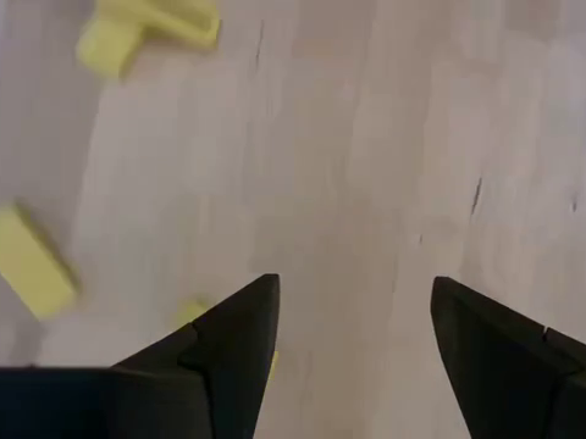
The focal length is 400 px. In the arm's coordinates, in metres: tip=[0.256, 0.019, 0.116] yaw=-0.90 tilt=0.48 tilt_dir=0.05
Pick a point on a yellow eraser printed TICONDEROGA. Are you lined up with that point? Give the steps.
Yellow eraser printed TICONDEROGA: pixel (25, 261)
Where the gripper would land: (272, 263)
Error right in the image ≈ -0.124 m
Error up in the image ≈ 0.004 m
Image right, in the arm's axes = (cos(yaw), sin(yaw)) = (cos(-0.90), sin(-0.90)) = (0.622, -0.783)
Image up, in the arm's axes = (-sin(yaw), cos(yaw)) = (0.783, 0.622)
Move = error right · image right + error up · image up = -0.124 · (0.622, -0.783) + 0.004 · (0.783, 0.622) = (-0.074, 0.100) m
Goal = tip + move = (0.256, 0.019) + (-0.074, 0.100) = (0.182, 0.119) m
Length of the move = √((-0.074)² + 0.100²) = 0.124 m
Lined up (within 0.02 m)? 0.124 ≥ 0.02, so no
